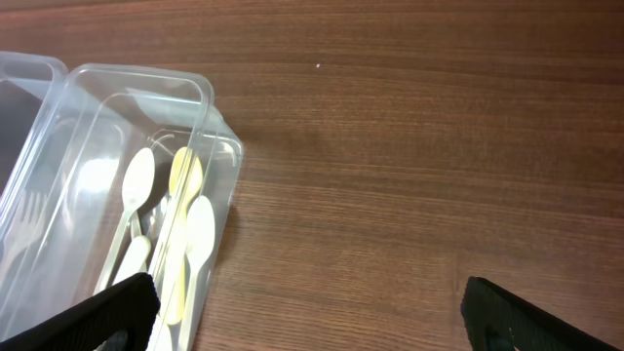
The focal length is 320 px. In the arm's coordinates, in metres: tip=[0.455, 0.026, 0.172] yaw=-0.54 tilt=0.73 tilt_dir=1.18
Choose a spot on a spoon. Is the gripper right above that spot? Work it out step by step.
Spoon: at (139, 174)
Where the gripper would land: (338, 278)
Offset right in the picture: about -0.189 m
Offset up in the picture: about 0.094 m
Picture right, in the arm's axes = (cos(yaw), sin(yaw)) = (cos(-0.54), sin(-0.54)) = (0.858, -0.514)
Picture up, in the arm's axes = (-sin(yaw), cos(yaw)) = (0.514, 0.858)
Move = offset right * picture right + offset up * picture up = -0.189 * (0.858, -0.514) + 0.094 * (0.514, 0.858) = (-0.114, 0.178) m
New position = tip + move = (0.455, 0.026) + (-0.114, 0.178) = (0.341, 0.204) m
Length of the move = sqrt((-0.114)^2 + 0.178^2) = 0.211 m
Lined up (within 0.02 m)? 0.211 >= 0.02, so no
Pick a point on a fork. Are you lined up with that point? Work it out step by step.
Fork: at (22, 235)
Where the gripper would land: (338, 278)
Offset right in the picture: about -0.248 m
Offset up in the picture: about 0.031 m
Picture right, in the arm's axes = (cos(yaw), sin(yaw)) = (cos(-0.54), sin(-0.54)) = (0.858, -0.514)
Picture up, in the arm's axes = (-sin(yaw), cos(yaw)) = (0.514, 0.858)
Move = offset right * picture right + offset up * picture up = -0.248 * (0.858, -0.514) + 0.031 * (0.514, 0.858) = (-0.197, 0.154) m
New position = tip + move = (0.455, 0.026) + (-0.197, 0.154) = (0.258, 0.180) m
Length of the move = sqrt((-0.197)^2 + 0.154^2) = 0.250 m
Lined up (within 0.02 m)? 0.250 >= 0.02, so no
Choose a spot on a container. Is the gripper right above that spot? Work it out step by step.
Container: at (129, 108)
Where the gripper would land: (338, 278)
Offset right in the picture: about -0.192 m
Offset up in the picture: about 0.151 m
Picture right, in the arm's axes = (cos(yaw), sin(yaw)) = (cos(-0.54), sin(-0.54)) = (0.858, -0.514)
Picture up, in the arm's axes = (-sin(yaw), cos(yaw)) = (0.514, 0.858)
Move = offset right * picture right + offset up * picture up = -0.192 * (0.858, -0.514) + 0.151 * (0.514, 0.858) = (-0.087, 0.228) m
New position = tip + move = (0.455, 0.026) + (-0.087, 0.228) = (0.368, 0.254) m
Length of the move = sqrt((-0.087)^2 + 0.228^2) = 0.244 m
Lined up (within 0.02 m)? 0.244 >= 0.02, so no
